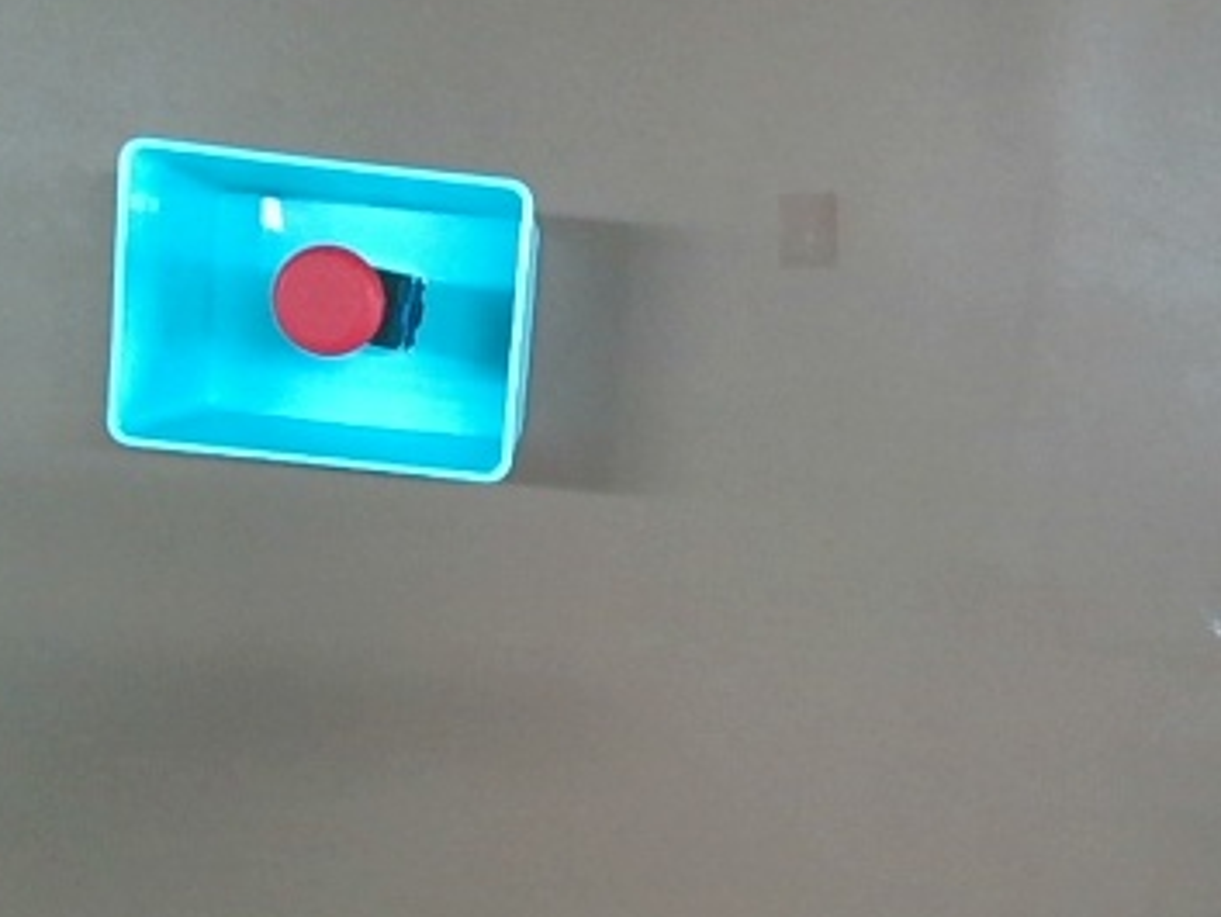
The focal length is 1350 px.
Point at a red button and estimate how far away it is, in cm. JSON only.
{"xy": [330, 292], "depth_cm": 46.5}
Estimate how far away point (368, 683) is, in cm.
56.6
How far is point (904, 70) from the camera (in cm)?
54.5
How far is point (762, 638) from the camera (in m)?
0.572
